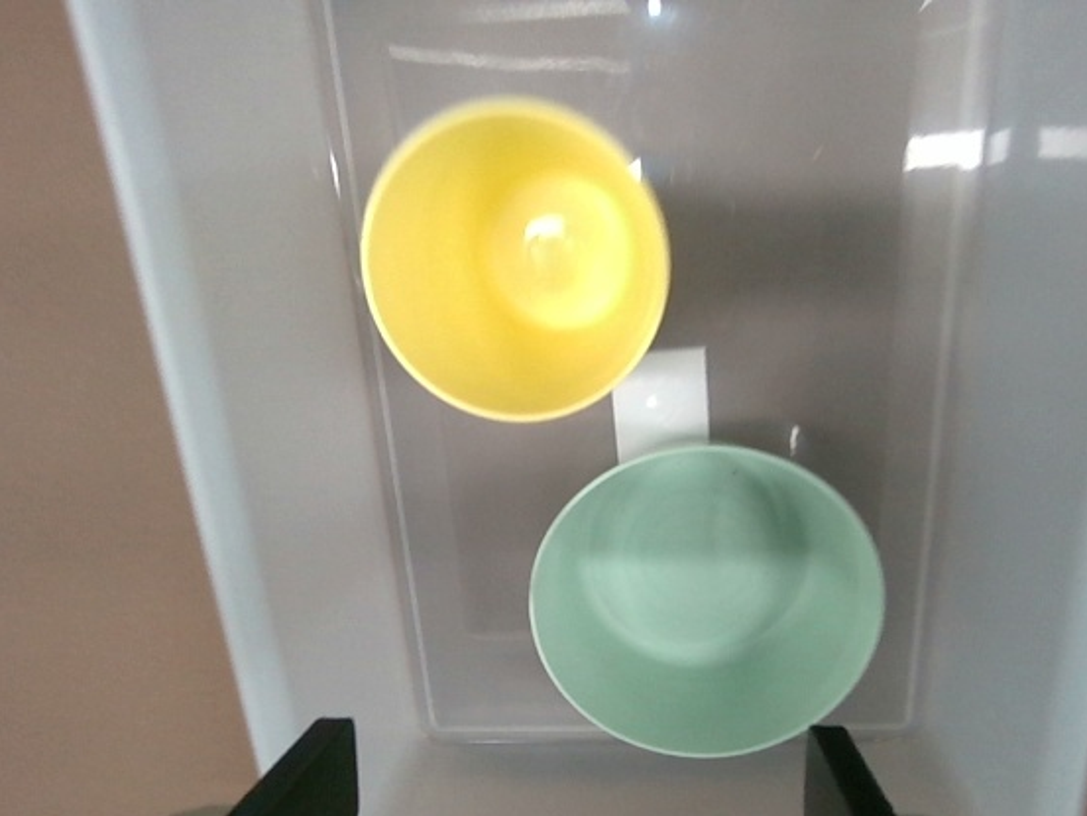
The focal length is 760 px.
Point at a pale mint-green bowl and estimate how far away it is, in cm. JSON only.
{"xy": [706, 590], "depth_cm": 31.1}
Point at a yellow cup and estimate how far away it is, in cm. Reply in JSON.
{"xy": [514, 254], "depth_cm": 26.6}
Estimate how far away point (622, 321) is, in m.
0.241
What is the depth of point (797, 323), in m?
0.274
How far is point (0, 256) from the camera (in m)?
0.277
